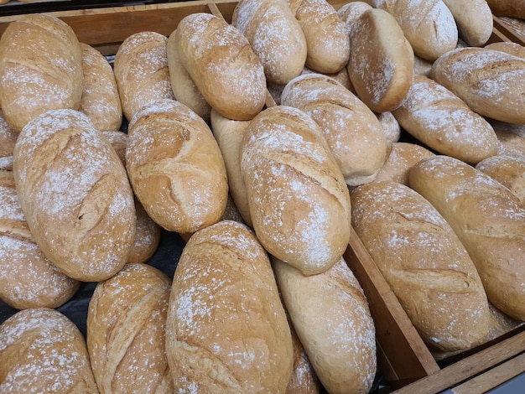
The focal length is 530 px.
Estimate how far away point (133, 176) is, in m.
0.805
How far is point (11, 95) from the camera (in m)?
0.855
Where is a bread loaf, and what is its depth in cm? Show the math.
Pixel: (74, 195)
Edges: (45, 113), (104, 277)
Size in the image = sqrt((104 - 45)^2 + (277 - 113)^2) = 174 px
True size: about 25.0 cm
Depth = focal length * true size / size in the image = 530 * 25.0 / 174 = 76.1 cm
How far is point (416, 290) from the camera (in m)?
0.779
